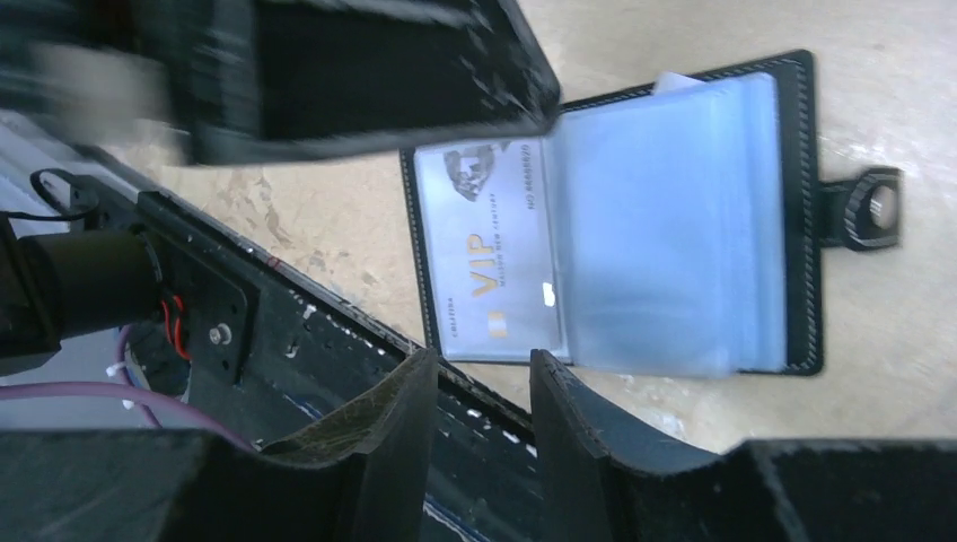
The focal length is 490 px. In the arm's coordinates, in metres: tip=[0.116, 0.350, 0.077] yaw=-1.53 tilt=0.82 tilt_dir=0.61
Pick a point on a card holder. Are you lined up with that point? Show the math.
Card holder: pixel (476, 236)
Spot straight below the gripper: (552, 326)
Offset right in the image ≈ -0.035 m
Offset up in the image ≈ 0.034 m
Image right, in the arm's axes = (cos(yaw), sin(yaw)) = (cos(-1.53), sin(-1.53)) = (0.041, -0.999)
Image up, in the arm's axes = (-sin(yaw), cos(yaw)) = (0.999, 0.041)
Move = offset right × image right + offset up × image up = -0.035 × (0.041, -0.999) + 0.034 × (0.999, 0.041) = (0.033, 0.036) m
Goal = tip + move = (0.116, 0.350) + (0.033, 0.036) = (0.149, 0.386) m
Distance to move = √(0.033² + 0.036²) = 0.049 m
Lined up (within 0.02 m)? 0.049 ≥ 0.02, so no
